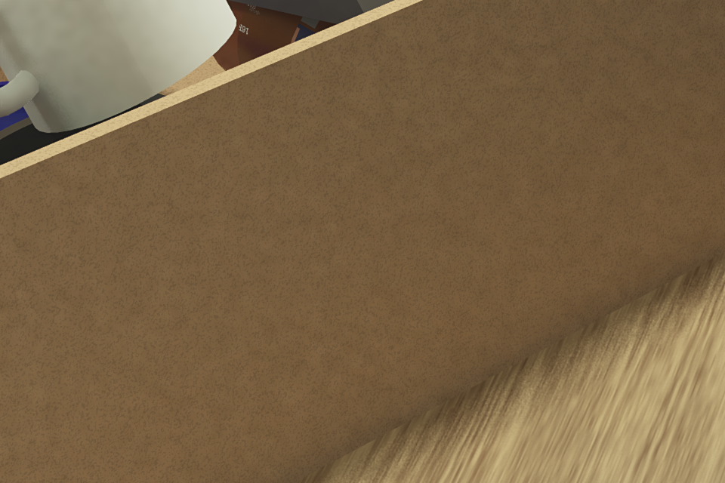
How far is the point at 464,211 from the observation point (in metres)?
1.033

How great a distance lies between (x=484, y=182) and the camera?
1034 millimetres

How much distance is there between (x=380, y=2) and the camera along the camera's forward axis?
109.8 cm

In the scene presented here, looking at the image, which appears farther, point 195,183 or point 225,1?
point 225,1

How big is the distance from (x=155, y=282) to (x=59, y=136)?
5.87 inches

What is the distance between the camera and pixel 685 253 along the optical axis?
113.8 cm

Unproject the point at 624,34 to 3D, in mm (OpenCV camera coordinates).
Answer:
(96, -76, 1057)

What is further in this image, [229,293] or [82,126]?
[82,126]

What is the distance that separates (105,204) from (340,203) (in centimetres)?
10.7

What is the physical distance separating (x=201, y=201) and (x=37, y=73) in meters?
0.118

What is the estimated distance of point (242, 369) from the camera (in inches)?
38.69

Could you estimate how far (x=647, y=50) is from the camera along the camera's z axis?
107.1 cm

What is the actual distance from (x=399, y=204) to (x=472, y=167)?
36mm

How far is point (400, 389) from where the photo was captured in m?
1.046

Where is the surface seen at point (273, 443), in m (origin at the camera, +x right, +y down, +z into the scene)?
(-0.031, 0.071, 1.009)

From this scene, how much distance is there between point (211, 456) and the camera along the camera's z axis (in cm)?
98.9

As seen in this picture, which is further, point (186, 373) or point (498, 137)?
point (498, 137)

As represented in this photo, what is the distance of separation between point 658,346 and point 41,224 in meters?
0.300

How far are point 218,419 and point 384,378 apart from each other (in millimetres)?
79

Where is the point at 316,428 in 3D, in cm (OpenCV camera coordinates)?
(-1.7, 6.7, 102.2)

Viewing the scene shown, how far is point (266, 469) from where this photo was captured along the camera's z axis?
1012mm
